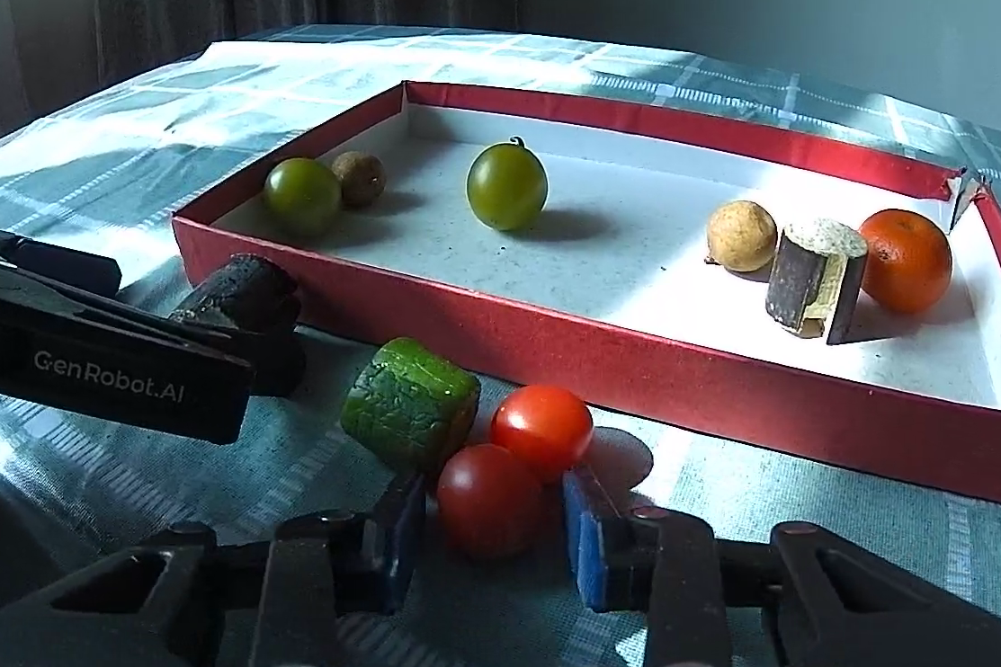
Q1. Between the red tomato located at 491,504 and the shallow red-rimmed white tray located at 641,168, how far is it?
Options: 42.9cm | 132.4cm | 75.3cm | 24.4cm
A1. 24.4cm

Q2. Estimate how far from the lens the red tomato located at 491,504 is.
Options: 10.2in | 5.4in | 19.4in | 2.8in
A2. 5.4in

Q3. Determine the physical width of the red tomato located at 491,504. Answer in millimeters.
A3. 22mm.

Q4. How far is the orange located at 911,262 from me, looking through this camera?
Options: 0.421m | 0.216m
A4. 0.216m

